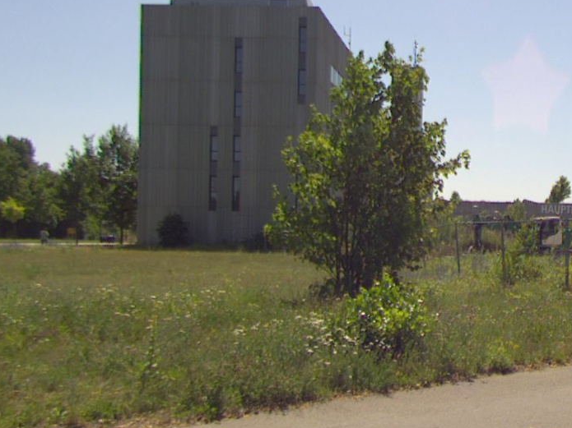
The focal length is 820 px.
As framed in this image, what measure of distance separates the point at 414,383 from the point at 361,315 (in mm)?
1295

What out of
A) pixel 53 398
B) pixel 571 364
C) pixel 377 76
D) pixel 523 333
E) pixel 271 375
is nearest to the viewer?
pixel 53 398

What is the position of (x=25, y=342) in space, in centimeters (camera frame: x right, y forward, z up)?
(-289, 1014, -143)

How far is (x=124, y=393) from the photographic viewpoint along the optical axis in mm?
7465

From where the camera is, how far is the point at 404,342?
882cm

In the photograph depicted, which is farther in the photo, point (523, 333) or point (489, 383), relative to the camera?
point (523, 333)

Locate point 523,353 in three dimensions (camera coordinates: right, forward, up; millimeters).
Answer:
(2818, 9381, -1604)

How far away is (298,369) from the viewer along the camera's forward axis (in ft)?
26.2

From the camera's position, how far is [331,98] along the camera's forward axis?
1724 centimetres

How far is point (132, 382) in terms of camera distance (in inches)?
304

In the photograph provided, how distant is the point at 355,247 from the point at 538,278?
7077mm

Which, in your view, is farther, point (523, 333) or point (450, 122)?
point (450, 122)

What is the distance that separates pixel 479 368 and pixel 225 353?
276cm

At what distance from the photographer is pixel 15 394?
7.07 meters

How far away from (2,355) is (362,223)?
842 cm

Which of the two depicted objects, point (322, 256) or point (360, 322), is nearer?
point (360, 322)

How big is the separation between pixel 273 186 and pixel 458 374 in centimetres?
906

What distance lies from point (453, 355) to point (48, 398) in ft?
13.2

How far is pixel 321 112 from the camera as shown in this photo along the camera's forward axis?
17.2 meters

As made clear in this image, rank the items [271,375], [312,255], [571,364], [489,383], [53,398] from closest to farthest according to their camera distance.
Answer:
1. [53,398]
2. [271,375]
3. [489,383]
4. [571,364]
5. [312,255]

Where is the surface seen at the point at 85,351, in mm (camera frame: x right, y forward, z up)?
(-2053, 9230, -1407)

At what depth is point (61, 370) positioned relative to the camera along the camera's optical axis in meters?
8.46

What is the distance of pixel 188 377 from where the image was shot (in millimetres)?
7452
